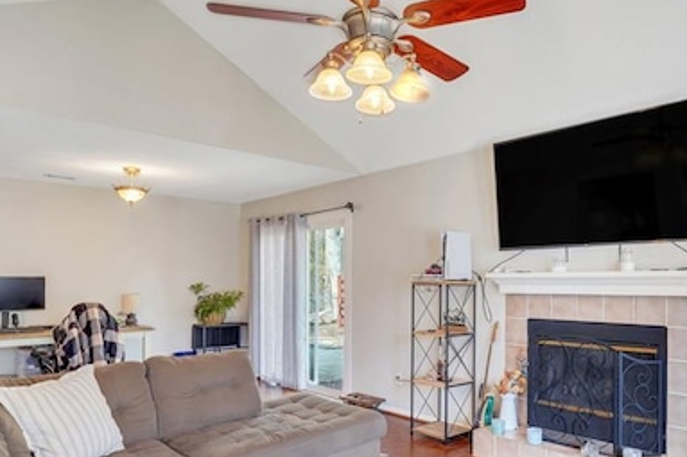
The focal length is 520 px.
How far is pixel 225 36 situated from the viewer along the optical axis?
14.3ft

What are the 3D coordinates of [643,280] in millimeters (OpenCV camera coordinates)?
(1926, 327, 3034)

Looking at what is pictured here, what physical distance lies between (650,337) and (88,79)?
4194 millimetres

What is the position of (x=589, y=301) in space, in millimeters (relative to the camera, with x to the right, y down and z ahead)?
(1748, 517, 3398)

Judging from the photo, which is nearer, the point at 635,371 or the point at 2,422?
the point at 2,422

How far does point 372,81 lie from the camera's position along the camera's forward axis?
2.18 m

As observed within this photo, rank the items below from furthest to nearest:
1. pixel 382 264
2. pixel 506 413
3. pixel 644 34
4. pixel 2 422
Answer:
pixel 382 264
pixel 506 413
pixel 644 34
pixel 2 422

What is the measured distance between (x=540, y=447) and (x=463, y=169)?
236 centimetres

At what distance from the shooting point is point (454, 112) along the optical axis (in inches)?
159

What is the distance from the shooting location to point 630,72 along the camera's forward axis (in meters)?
3.02

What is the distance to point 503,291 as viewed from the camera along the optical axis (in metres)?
3.96

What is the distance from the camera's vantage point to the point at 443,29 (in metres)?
3.35

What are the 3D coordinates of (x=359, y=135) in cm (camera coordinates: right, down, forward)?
(19, -84, 488)

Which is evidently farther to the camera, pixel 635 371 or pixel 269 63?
pixel 269 63

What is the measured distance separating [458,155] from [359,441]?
258 centimetres

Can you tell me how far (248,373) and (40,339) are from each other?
3.06m

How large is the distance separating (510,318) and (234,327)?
4254mm

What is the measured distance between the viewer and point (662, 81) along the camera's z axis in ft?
9.76

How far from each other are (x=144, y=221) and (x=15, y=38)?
3.36 meters

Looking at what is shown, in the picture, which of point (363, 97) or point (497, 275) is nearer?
point (363, 97)

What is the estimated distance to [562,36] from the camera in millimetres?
3029

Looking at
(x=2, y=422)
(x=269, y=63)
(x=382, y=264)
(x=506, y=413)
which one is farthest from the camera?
(x=382, y=264)

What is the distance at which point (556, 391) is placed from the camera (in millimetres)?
3479
